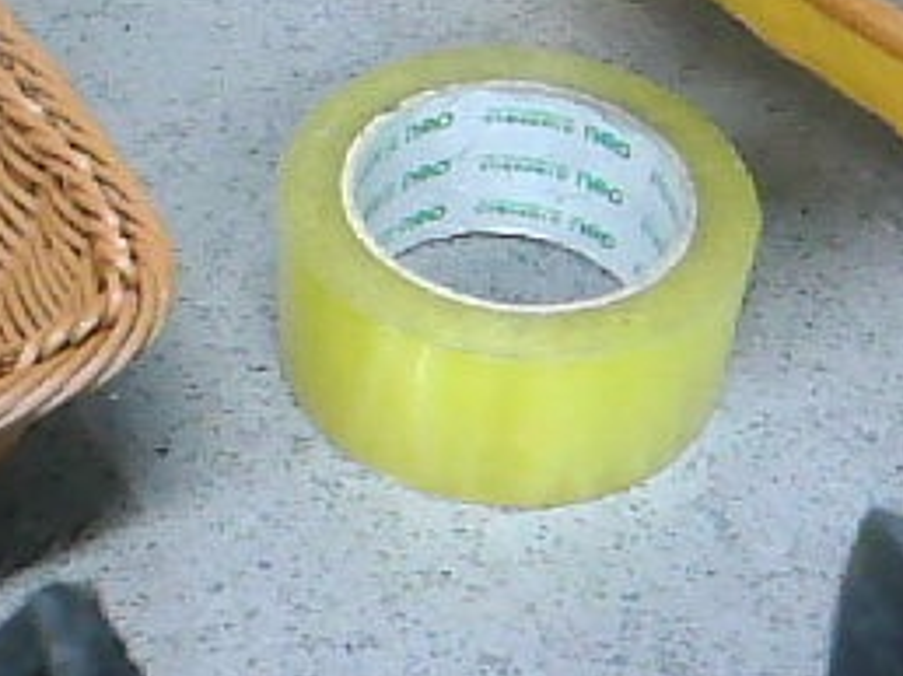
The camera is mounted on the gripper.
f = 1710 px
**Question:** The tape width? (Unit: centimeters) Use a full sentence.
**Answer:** A grasp on the tape requires a jaw opening of about 10.2 cm.

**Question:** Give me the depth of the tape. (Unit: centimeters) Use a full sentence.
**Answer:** The tape sits 36.2 cm from the camera.

